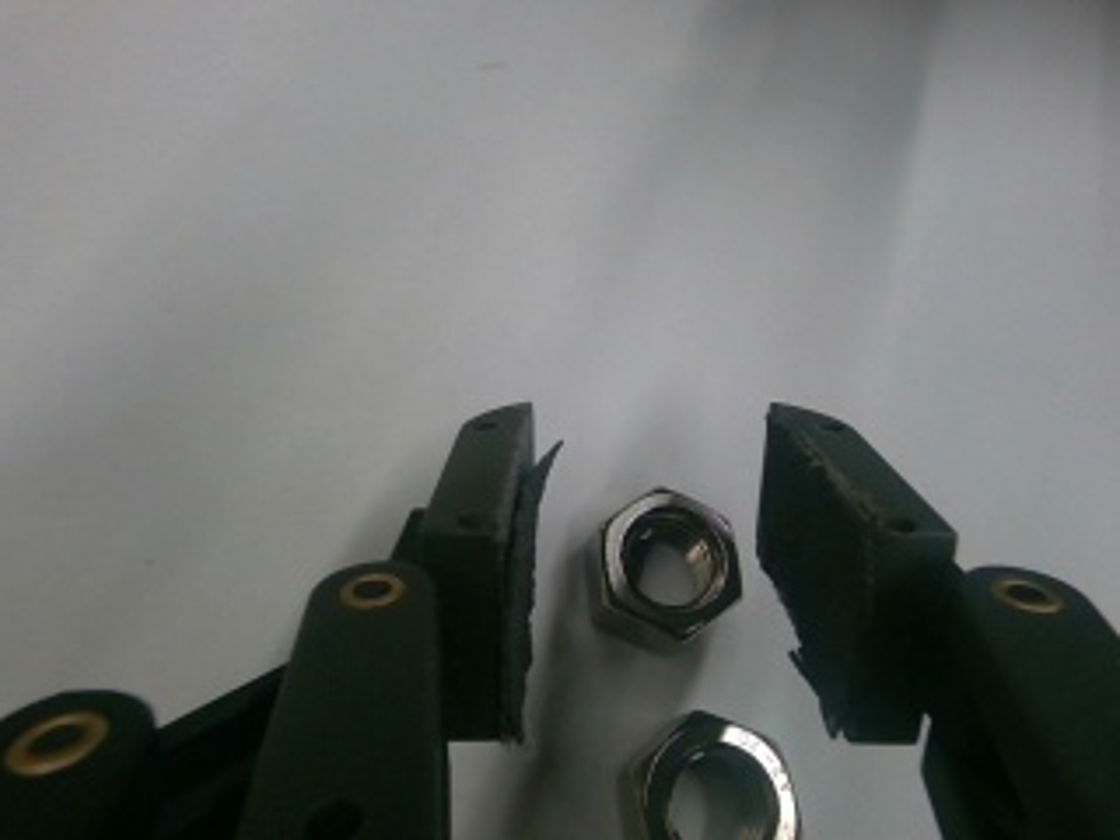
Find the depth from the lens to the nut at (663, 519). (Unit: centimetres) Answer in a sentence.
Along the camera's viewing axis, the nut at (663, 519) is 11 centimetres out.
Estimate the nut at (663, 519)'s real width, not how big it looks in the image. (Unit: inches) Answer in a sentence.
The width across the nut at (663, 519) works out to 1 inch.
